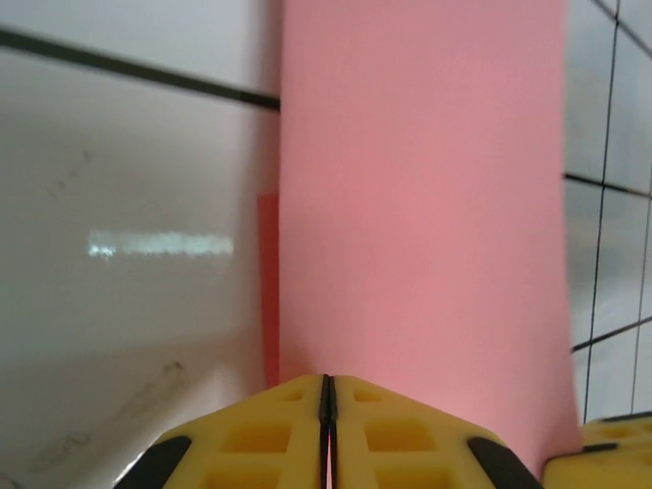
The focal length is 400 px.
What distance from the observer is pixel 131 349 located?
8.8 centimetres

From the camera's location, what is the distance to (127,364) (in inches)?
3.46

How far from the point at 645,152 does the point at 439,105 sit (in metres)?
0.274

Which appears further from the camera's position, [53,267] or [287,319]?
[287,319]

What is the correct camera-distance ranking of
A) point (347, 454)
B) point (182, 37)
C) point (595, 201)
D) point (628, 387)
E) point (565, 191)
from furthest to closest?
point (628, 387) → point (595, 201) → point (565, 191) → point (182, 37) → point (347, 454)

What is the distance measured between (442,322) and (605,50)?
227 mm

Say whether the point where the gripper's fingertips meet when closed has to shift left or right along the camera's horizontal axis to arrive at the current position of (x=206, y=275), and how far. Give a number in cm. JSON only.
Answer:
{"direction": "left", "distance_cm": 3.0}

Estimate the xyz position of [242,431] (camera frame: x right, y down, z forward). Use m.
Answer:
(-0.014, 0.032, 0.070)

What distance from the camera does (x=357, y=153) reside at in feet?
0.339

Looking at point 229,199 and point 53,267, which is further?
point 229,199

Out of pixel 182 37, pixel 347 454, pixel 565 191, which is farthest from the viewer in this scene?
pixel 565 191

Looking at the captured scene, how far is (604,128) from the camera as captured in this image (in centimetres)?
24.5

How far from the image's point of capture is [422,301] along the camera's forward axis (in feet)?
0.371

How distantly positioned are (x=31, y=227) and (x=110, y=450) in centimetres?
5.0

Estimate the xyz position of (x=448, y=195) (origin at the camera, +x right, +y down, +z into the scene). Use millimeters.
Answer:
(37, -15, 119)

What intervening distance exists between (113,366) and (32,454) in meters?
0.021

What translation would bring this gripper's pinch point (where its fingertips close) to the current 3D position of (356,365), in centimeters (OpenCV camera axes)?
(0.7, -0.4, 1.1)

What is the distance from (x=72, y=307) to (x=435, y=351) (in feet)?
0.301

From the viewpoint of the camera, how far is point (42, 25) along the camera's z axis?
74mm

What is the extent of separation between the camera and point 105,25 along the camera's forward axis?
81mm

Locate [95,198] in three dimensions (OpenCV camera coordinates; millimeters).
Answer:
(-47, -10, 82)

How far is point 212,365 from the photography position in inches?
3.94

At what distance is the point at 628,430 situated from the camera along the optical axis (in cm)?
13.2

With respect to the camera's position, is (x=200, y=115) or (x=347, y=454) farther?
(x=200, y=115)

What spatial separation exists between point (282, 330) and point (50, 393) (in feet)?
0.166

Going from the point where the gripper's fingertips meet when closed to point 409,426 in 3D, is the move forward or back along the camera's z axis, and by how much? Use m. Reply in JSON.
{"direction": "back", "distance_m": 0.023}

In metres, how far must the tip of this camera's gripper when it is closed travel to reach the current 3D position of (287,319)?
0.020
